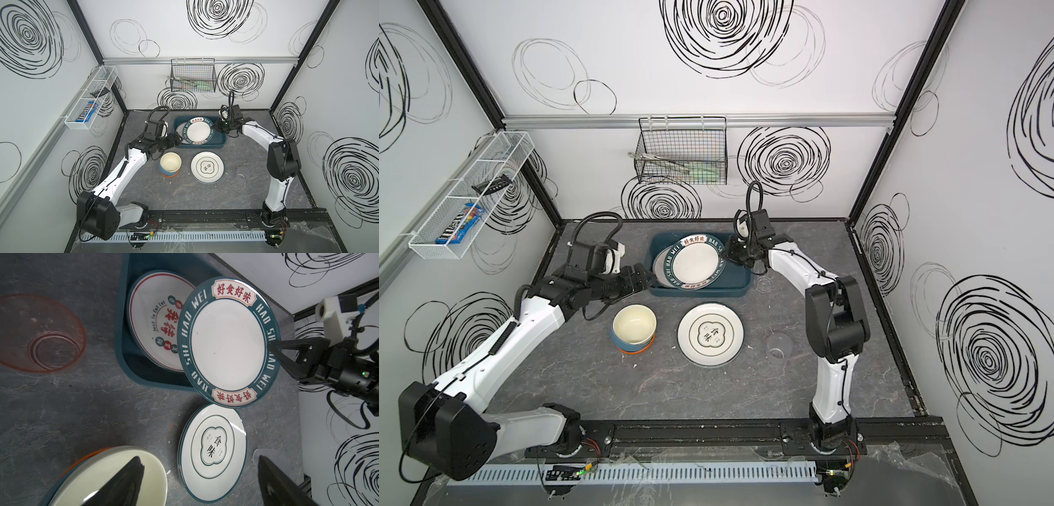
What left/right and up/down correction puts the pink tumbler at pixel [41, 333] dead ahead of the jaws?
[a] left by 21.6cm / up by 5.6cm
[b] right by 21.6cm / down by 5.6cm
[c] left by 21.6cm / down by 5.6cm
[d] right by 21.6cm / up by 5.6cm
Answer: a
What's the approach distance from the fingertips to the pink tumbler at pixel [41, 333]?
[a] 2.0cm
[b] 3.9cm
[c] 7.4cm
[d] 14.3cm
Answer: d
